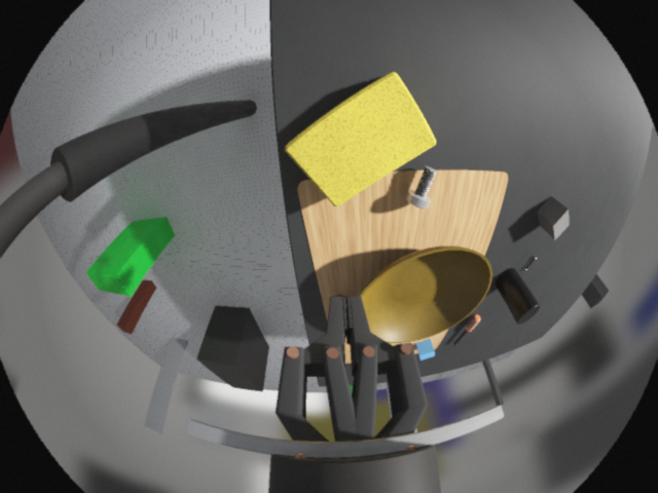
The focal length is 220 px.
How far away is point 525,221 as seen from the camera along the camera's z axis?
0.206 metres

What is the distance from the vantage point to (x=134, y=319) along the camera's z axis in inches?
51.22

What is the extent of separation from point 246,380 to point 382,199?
2.047 meters

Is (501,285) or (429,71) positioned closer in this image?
(429,71)

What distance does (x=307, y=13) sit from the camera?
92 mm

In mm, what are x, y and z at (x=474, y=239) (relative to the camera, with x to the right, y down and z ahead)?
(179, -8, 224)

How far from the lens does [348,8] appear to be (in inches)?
3.52

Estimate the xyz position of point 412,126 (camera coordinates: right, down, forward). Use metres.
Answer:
(0.059, -0.085, 0.129)

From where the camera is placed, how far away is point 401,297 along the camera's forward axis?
0.278m

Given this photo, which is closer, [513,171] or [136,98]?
[513,171]

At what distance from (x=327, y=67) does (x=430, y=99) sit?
0.283 ft

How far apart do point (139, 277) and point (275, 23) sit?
1.410 m

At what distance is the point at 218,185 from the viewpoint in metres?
1.106

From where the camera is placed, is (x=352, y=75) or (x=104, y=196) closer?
(x=352, y=75)

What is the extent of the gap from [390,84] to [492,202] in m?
0.175

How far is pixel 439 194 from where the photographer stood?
0.189 metres

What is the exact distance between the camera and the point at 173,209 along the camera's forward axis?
46.42 inches
